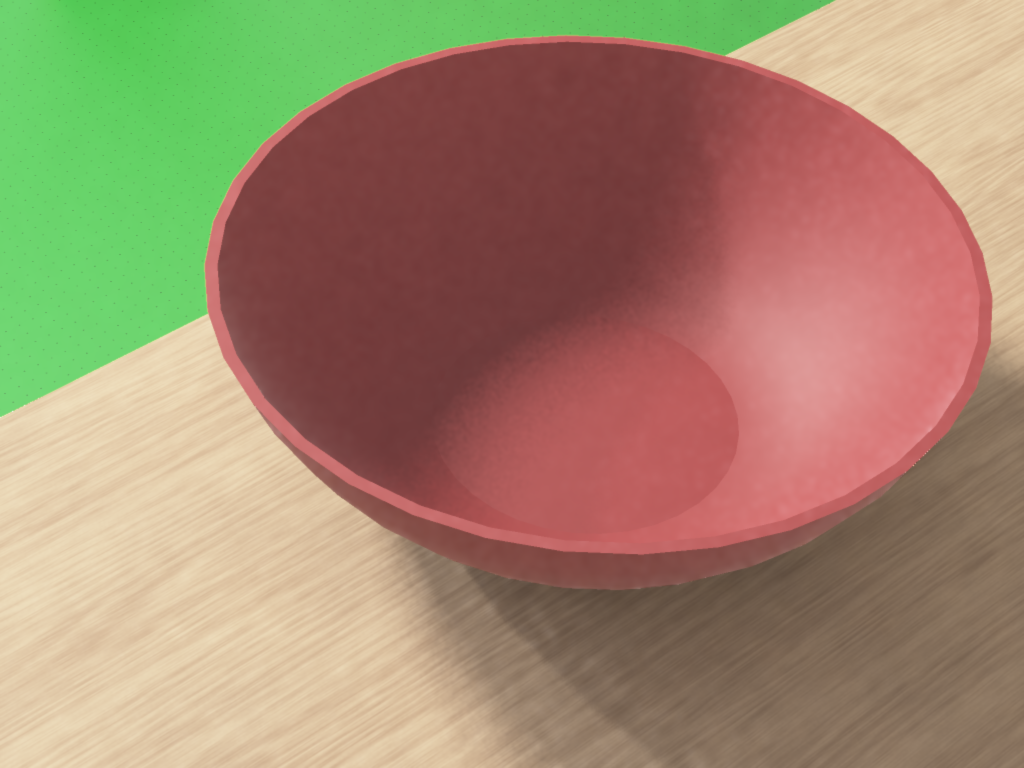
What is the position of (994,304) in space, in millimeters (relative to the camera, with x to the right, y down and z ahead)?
(133, -22, 559)

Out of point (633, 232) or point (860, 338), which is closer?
point (860, 338)

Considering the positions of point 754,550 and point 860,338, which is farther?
point 860,338

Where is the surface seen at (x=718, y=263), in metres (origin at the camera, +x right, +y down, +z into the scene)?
(0.055, -0.032, 0.544)

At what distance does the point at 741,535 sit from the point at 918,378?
0.294ft

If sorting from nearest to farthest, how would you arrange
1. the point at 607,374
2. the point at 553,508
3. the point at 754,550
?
the point at 754,550 < the point at 553,508 < the point at 607,374

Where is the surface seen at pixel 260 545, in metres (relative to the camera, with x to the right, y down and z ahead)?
(-0.060, 0.039, 0.487)

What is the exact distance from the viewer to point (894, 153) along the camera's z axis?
0.51 m

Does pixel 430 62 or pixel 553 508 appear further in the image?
pixel 430 62

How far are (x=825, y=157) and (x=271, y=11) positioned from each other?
1.50 meters

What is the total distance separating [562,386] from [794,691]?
4.19 inches

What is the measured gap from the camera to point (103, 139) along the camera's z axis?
1815 mm

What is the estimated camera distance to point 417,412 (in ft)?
1.69

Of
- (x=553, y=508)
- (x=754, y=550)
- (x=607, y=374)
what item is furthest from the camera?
(x=607, y=374)

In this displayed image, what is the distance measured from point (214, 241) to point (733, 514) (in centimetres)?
14.0

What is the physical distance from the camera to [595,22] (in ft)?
6.48

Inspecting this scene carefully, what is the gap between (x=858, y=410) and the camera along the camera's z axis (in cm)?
49.8

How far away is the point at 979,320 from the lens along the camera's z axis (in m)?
0.47

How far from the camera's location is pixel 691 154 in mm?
547

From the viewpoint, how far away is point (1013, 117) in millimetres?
622

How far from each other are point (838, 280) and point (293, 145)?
14.3 centimetres

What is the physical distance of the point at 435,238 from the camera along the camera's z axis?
0.54m

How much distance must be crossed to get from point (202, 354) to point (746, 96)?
0.16 metres
